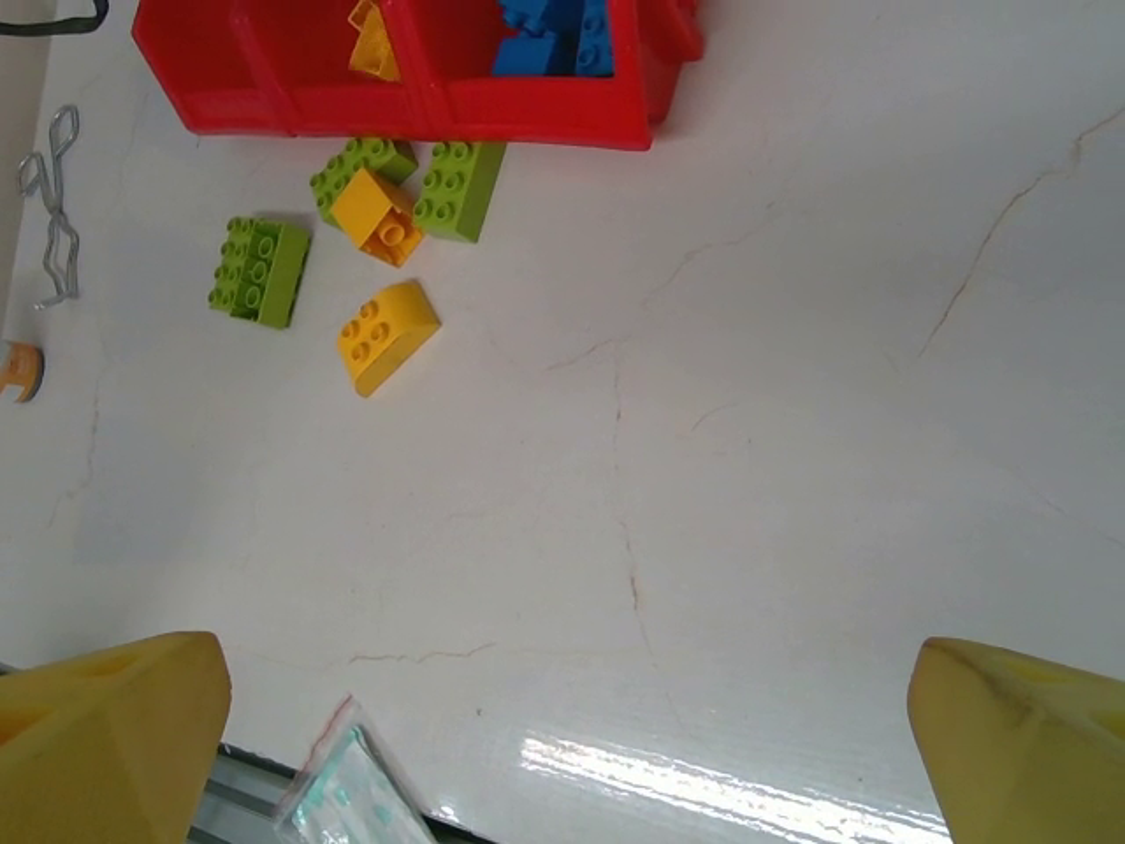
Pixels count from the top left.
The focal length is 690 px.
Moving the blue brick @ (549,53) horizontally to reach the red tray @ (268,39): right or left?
left
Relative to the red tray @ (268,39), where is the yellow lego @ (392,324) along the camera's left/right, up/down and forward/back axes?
right: 6.9 centimetres, down: 15.4 centimetres, back: 0.6 centimetres
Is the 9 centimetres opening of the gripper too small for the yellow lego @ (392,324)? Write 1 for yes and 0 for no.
0
